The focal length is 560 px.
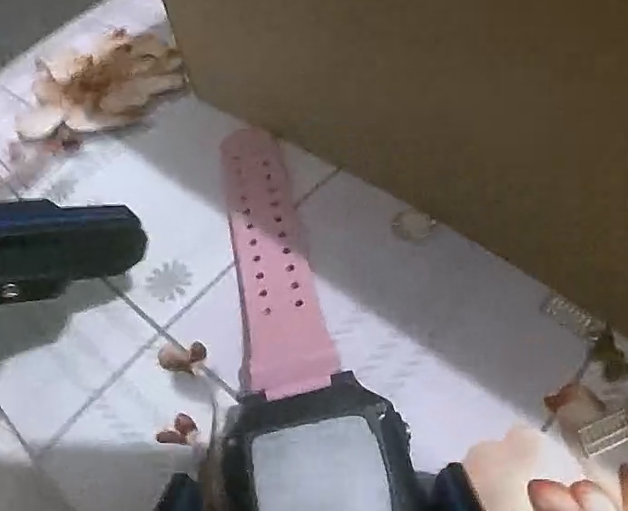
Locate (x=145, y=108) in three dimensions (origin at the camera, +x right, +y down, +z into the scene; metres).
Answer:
(-0.072, -0.066, 0.230)

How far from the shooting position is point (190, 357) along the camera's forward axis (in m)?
0.153

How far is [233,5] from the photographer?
0.161 meters

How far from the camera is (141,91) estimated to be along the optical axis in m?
0.238

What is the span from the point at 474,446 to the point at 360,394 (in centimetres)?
3.2

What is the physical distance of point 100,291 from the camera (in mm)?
172

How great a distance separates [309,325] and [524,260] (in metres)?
0.065

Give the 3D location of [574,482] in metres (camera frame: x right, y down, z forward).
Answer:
(0.064, 0.053, 0.118)

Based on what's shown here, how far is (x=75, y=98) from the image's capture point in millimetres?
242

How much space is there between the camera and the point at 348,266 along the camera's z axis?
165 millimetres

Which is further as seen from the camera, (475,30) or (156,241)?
(156,241)

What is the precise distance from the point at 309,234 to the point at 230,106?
2.82 inches

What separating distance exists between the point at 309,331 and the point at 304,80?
7.7 cm

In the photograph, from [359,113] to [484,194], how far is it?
0.143ft

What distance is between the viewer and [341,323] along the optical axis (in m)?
0.153

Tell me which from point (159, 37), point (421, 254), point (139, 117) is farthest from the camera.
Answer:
point (159, 37)

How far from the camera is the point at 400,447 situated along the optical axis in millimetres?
118

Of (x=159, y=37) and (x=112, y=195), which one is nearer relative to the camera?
(x=112, y=195)

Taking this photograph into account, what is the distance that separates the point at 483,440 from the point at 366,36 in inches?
4.19

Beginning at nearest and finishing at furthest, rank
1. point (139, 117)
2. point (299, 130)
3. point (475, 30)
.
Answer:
1. point (475, 30)
2. point (299, 130)
3. point (139, 117)

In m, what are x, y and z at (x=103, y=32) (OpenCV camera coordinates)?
(-0.115, -0.128, 0.280)

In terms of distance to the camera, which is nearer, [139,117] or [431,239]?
[431,239]

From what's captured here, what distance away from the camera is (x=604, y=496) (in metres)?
0.114
